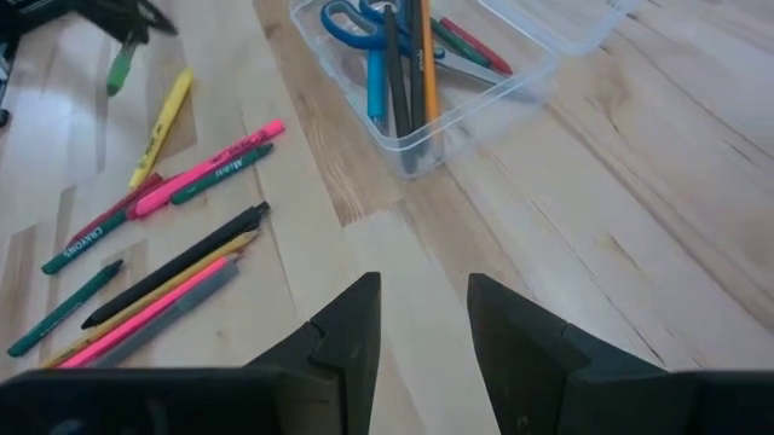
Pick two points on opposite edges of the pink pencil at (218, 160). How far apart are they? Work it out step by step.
True size: about 13.1 cm
Edges: (135, 212), (281, 121)
Size in pixels = sqrt((281 - 135)^2 + (212 - 121)^2) = 172 px
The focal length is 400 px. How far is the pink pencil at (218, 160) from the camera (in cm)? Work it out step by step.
Distance = focal length * true size / size in pixels = 400 * 13.1 / 172 = 30.5 cm
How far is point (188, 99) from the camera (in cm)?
37.1
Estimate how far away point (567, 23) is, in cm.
30.0
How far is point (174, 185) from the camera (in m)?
0.30
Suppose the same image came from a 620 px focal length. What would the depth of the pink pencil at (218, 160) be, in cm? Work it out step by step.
Distance = focal length * true size / size in pixels = 620 * 13.1 / 172 = 47.2 cm
